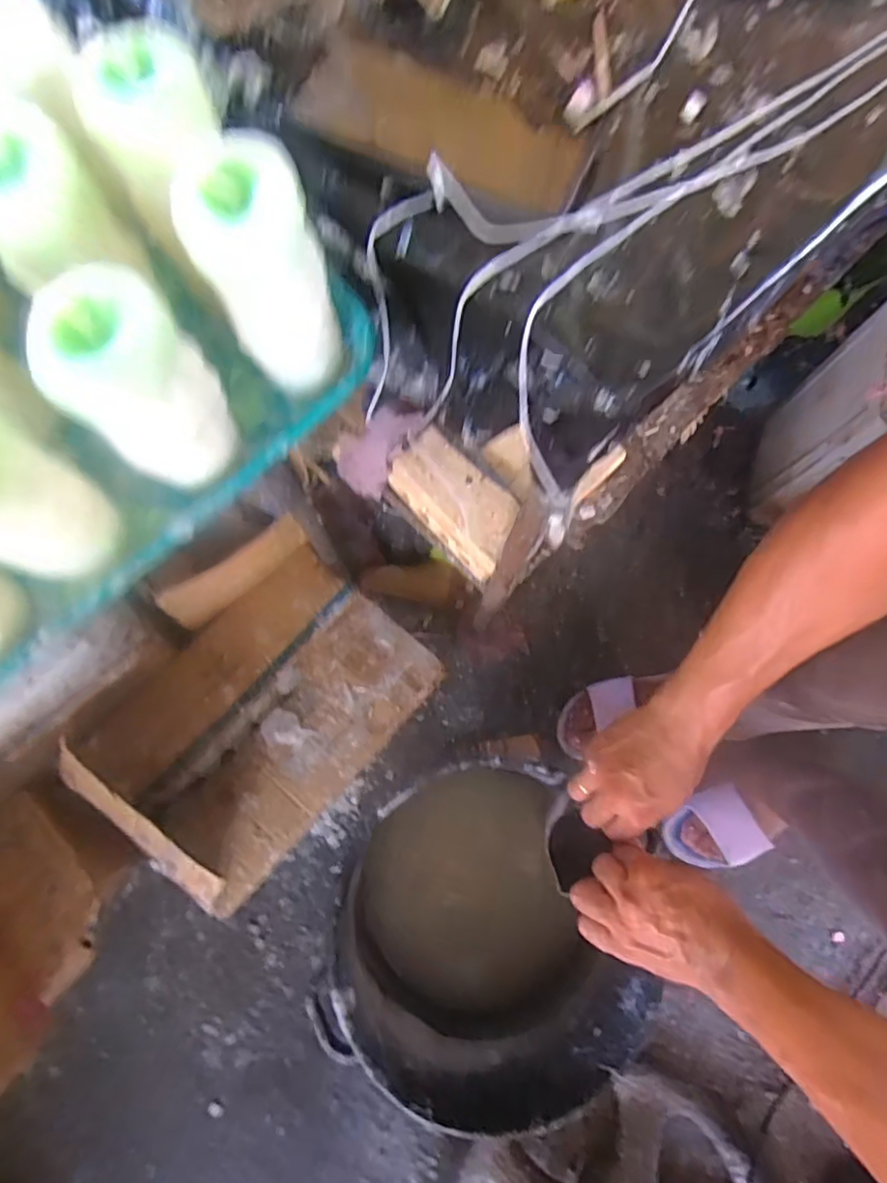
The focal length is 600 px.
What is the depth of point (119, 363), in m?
0.234
